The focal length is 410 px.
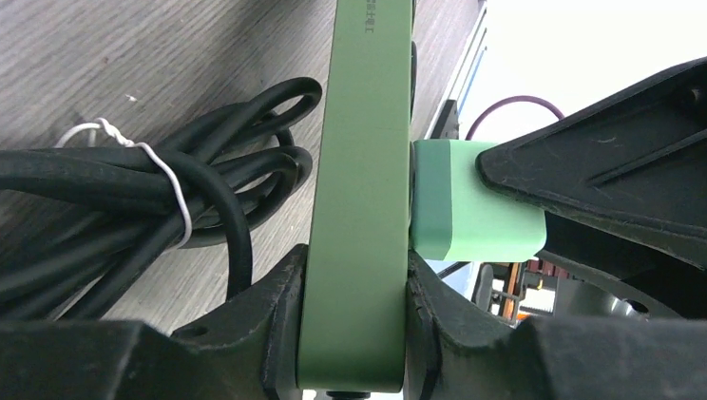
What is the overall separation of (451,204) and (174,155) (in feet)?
0.290

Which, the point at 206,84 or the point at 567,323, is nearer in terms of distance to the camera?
the point at 567,323

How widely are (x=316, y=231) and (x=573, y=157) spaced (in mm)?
87

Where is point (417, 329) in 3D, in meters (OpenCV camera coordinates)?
(0.014, 0.028, 0.088)

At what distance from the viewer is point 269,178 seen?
175 millimetres

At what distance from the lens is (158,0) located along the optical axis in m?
0.132

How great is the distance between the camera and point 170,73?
0.460ft

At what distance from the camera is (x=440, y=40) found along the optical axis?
16.28 inches

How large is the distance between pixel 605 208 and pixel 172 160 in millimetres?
130

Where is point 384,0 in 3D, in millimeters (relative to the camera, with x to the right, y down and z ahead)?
(12, -75, 153)

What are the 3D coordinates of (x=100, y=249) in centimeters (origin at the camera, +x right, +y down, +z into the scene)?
(-6.6, 1.3, 10.7)

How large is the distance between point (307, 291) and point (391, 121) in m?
0.060

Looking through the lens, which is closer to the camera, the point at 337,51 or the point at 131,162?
the point at 131,162

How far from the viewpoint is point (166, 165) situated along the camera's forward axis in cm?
11.6

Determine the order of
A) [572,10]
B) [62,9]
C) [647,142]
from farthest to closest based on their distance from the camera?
[572,10], [647,142], [62,9]

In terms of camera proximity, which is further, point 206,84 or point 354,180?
point 206,84

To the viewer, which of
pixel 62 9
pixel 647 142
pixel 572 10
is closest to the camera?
pixel 62 9

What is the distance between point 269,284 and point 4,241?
0.068 m

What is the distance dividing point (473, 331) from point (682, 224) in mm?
93

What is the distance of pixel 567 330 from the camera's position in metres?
0.034

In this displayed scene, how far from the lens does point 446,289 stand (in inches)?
3.85

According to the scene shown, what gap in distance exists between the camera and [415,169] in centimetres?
14.5

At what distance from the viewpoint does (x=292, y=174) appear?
0.556 ft
